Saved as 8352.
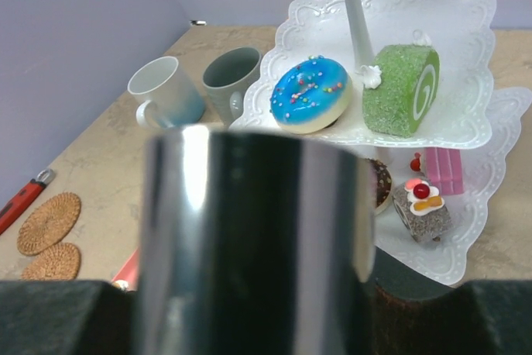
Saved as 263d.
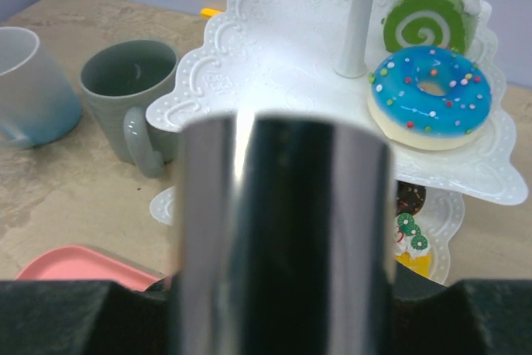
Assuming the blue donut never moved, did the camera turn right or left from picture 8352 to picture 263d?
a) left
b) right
a
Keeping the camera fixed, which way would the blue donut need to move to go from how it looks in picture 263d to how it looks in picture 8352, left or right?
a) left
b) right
a
